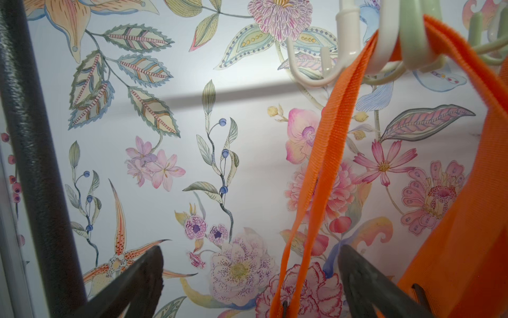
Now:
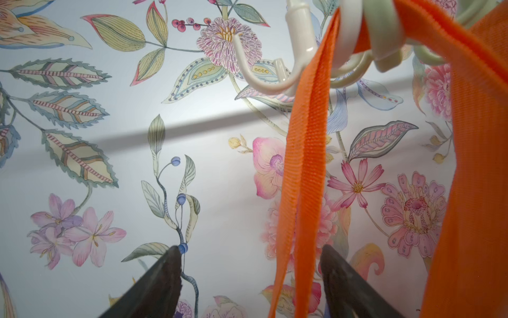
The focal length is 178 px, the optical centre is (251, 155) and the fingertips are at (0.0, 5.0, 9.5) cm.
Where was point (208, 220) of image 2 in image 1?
[244, 172]
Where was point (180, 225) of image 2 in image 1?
[223, 172]
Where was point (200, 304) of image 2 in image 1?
[234, 230]
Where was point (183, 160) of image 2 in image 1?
[228, 122]
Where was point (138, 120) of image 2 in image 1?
[195, 83]
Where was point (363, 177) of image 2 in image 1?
[392, 159]
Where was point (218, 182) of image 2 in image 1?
[255, 144]
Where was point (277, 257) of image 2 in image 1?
[297, 211]
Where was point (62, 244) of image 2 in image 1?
[145, 172]
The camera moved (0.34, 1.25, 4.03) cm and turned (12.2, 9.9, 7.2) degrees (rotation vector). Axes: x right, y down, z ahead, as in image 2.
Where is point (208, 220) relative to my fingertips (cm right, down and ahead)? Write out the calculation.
Match in image 1: (244, 172)
Lens distortion: small
Corrected for the turn = (244, 172) rotated by (-12.2, -9.9, -7.2) degrees = (216, 215)
Parallax in x = 216 - 208 = 8 px, too small to triangulate
Depth by eye: about 23.1 cm
Right of the camera: about -5.6 cm
Down from the camera: about 7.9 cm
From the fingertips = (right, down, depth) - fingertips = (-5.6, 7.9, 23.1) - (0.0, 5.0, 9.5) = (-5.6, 2.9, 13.6) cm
If I closed now, would that point be between the fingertips? no
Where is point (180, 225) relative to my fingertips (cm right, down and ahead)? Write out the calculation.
Match in image 1: (223, 172)
Lens distortion: small
Corrected for the turn = (223, 172) rotated by (-12.2, -9.9, -7.2) degrees = (193, 219)
Parallax in x = 193 - 180 = 13 px
Pixels from centre = 193 - 251 = -58 px
Depth = (focal length * move right - pixels from centre * move ahead) / parallax = (178 * 0.34 - (-58) * 4.03) / 13 = (60.52 - (-233.74)) / 13 = 294.26 / 13 = 22.6 cm
Right of the camera: about -9.1 cm
Down from the camera: about 8.3 cm
From the fingertips = (right, down, depth) - fingertips = (-9.1, 8.3, 22.6) - (0.0, 5.0, 9.5) = (-9.1, 3.3, 13.1) cm
If I closed now, would that point be between the fingertips? no
